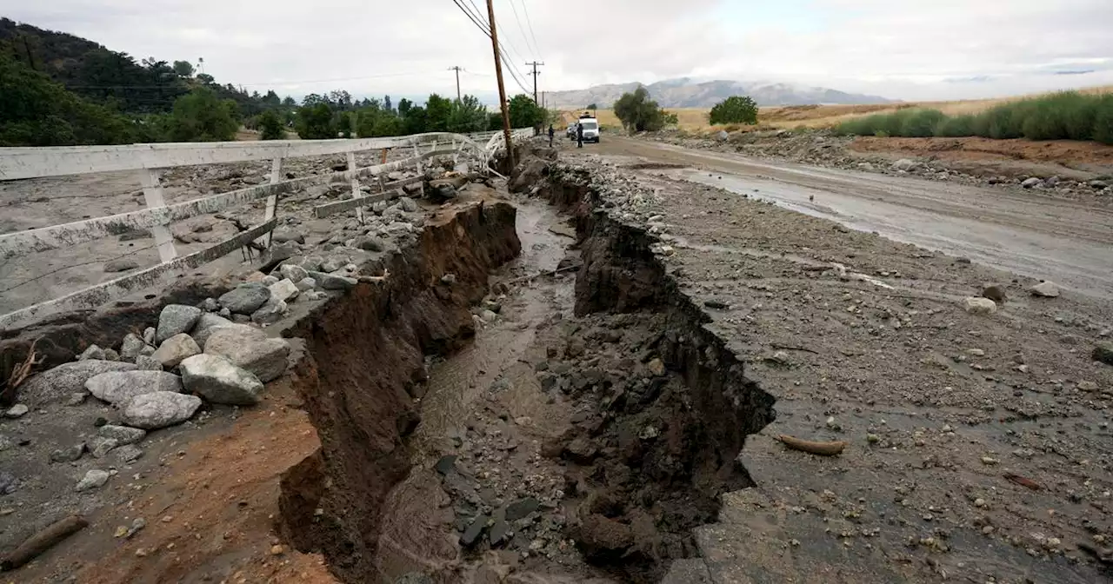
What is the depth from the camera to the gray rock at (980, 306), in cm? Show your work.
Edges: (964, 303), (997, 307)
True size parallel to the image plane ≈ 30.4 cm
Apparent size = sqrt((997 - 964)^2 + (307 - 303)^2) = 33 px
Focal length ≈ 530 px
Depth = focal length * true size / apparent size = 530 * 30.4 / 33 = 488.2 cm
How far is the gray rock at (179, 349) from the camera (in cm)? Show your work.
Edges: (154, 360), (193, 337)
True size parallel to the image plane ≈ 27.5 cm
Apparent size = sqrt((193 - 154)^2 + (360 - 337)^2) = 45 px
Depth = focal length * true size / apparent size = 530 * 27.5 / 45 = 323.9 cm
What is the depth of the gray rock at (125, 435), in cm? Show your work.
Edges: (98, 429), (145, 437)
True size parallel to the image plane ≈ 24.0 cm
Apparent size = sqrt((145 - 98)^2 + (437 - 429)^2) = 48 px
Depth = focal length * true size / apparent size = 530 * 24.0 / 48 = 265.0 cm
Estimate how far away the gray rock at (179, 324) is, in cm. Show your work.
Edges: (156, 329), (203, 313)
True size parallel to the image plane ≈ 33.1 cm
Apparent size = sqrt((203 - 156)^2 + (329 - 313)^2) = 50 px
Depth = focal length * true size / apparent size = 530 * 33.1 / 50 = 350.9 cm
